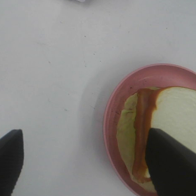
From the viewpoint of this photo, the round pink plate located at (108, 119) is 32.2 cm away.
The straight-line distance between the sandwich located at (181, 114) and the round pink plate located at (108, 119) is 10.4 cm.
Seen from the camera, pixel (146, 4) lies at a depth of 40.1 cm.
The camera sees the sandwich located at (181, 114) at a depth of 31.0 cm.
